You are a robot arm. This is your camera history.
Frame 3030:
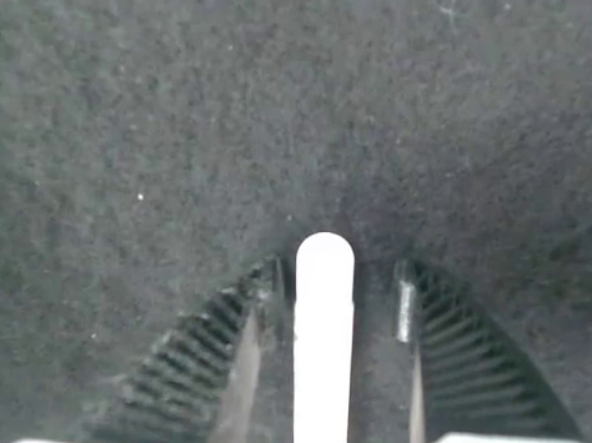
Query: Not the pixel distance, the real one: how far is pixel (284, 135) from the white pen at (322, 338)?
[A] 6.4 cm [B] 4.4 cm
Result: B
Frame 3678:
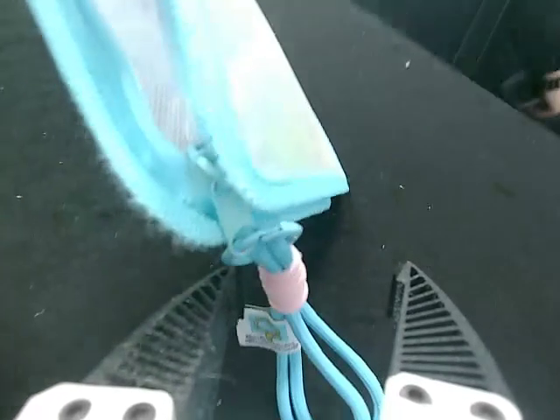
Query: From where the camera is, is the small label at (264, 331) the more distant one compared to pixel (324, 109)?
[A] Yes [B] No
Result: B
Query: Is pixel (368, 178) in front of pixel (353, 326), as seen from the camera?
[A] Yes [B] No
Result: B
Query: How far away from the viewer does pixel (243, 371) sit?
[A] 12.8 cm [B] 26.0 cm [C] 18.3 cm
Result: C
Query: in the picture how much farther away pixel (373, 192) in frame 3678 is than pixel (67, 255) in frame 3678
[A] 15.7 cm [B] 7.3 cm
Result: B
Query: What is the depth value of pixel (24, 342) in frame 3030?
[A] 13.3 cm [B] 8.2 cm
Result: A
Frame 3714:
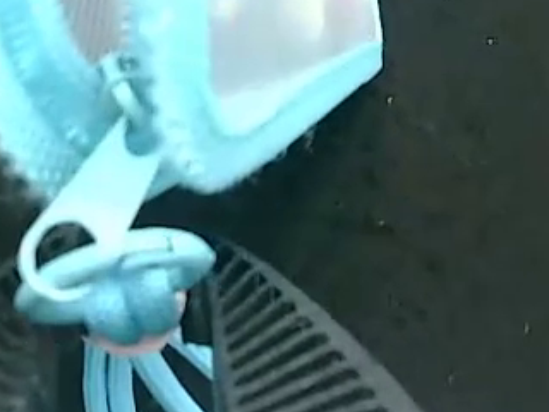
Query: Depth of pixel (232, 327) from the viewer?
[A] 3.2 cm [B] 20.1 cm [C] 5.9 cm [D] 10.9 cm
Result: D
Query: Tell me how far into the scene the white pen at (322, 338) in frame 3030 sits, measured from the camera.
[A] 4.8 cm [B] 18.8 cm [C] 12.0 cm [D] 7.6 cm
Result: C
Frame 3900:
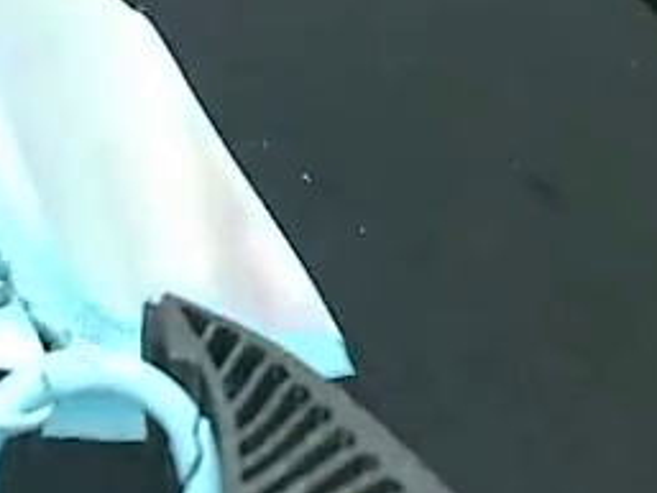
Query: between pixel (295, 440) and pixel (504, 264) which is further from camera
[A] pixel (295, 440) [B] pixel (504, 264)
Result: B
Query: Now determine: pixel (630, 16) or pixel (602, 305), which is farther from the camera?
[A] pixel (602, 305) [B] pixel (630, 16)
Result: B
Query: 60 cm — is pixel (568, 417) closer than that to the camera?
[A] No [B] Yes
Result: B
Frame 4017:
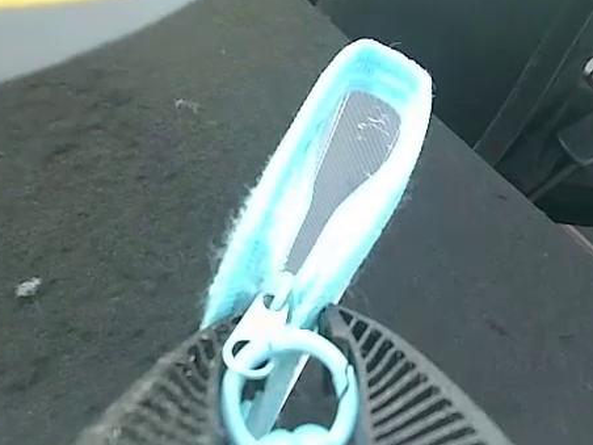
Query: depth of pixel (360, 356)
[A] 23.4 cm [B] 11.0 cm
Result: B
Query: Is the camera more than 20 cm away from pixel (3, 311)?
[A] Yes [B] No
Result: A
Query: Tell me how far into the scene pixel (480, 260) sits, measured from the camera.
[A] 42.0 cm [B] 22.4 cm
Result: A
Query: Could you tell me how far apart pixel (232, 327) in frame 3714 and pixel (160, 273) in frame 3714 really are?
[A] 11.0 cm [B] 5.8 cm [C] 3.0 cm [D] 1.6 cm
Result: D
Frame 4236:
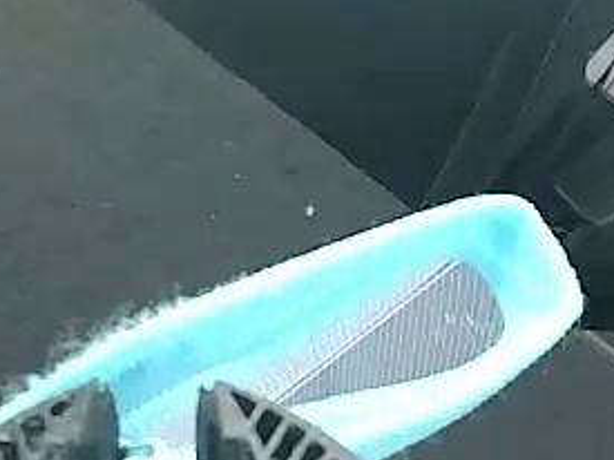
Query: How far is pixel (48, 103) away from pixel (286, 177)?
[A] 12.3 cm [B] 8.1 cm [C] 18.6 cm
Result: A
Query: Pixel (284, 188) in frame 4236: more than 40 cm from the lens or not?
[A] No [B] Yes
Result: B
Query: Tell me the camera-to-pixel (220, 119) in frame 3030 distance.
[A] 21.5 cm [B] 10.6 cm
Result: B
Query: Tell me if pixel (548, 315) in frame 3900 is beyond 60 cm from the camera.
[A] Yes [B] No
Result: B
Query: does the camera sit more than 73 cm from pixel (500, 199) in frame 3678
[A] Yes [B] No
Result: B
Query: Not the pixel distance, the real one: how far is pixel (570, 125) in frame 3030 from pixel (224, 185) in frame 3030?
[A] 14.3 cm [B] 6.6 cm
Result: B
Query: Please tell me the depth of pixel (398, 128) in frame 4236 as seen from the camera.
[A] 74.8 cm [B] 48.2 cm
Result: A
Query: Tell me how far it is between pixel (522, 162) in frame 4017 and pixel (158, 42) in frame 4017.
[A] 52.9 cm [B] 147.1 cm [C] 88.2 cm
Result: A
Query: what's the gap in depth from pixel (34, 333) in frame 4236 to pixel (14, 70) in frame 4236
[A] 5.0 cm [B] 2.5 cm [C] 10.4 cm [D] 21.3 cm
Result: C
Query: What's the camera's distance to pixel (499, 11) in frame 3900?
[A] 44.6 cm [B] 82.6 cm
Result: A
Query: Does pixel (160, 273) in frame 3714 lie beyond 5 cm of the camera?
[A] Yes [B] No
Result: A
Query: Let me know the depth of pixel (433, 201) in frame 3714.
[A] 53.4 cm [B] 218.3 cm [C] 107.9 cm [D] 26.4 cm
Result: D
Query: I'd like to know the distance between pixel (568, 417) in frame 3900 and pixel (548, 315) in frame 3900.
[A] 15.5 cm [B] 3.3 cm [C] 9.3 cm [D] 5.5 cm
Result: B
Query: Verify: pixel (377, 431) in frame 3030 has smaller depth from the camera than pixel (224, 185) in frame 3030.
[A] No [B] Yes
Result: A
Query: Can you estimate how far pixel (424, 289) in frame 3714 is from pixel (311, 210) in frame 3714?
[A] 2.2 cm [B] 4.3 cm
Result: B
